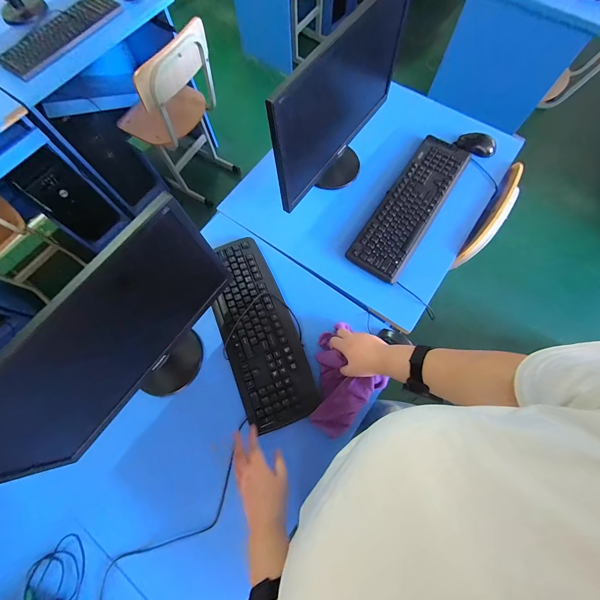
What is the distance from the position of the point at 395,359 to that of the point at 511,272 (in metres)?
1.467

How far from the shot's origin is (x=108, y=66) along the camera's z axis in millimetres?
1215

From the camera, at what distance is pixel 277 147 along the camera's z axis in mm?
513

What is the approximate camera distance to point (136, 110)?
1.330 metres

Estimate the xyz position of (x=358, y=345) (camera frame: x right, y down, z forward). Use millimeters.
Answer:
(116, 89, 558)

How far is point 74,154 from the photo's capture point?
1.181 meters

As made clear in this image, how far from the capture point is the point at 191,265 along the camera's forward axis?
48.6 cm

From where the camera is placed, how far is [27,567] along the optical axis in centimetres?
53.3

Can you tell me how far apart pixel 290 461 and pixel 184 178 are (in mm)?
1592

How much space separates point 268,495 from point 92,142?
161.6 cm

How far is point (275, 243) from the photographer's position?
2.424 feet

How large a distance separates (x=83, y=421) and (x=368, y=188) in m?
0.850

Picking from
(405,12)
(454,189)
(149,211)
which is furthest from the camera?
(454,189)

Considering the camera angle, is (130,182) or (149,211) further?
(130,182)

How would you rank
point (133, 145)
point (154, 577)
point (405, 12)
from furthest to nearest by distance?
point (133, 145), point (405, 12), point (154, 577)

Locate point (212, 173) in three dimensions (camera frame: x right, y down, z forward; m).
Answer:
(-0.519, -0.748, 1.664)

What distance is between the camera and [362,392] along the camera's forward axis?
1.899 feet

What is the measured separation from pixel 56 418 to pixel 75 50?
1295mm

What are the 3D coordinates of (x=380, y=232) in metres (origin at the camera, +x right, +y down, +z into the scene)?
(0.206, -0.173, 0.719)

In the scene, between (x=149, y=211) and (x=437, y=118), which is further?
(x=437, y=118)

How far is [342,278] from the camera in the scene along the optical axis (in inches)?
27.67

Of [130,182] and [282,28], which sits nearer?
[130,182]

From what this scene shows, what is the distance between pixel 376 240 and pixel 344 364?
0.332 meters
